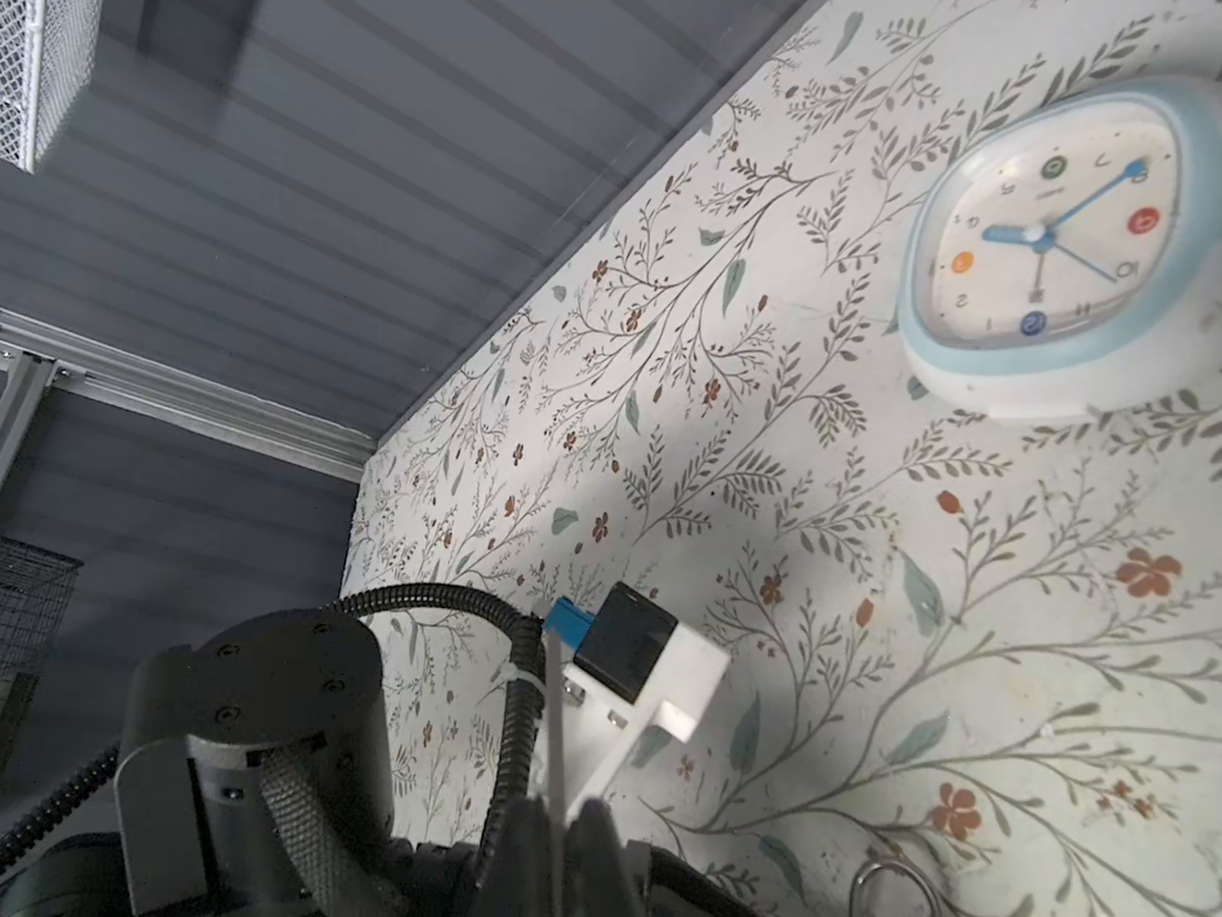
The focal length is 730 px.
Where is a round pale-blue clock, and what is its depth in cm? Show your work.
Location: (1091, 265)
Endpoints: (1062, 103), (1125, 406)
Apparent span = √((1125 - 1062)² + (406 - 103)²) = 309 px
Physical span ≈ 9.4 cm
Distance = focal length · physical span / apparent span = 730 · 9.4 / 309 = 22.2 cm
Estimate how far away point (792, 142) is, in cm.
40.2
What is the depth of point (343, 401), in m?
0.90
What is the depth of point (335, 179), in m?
0.61
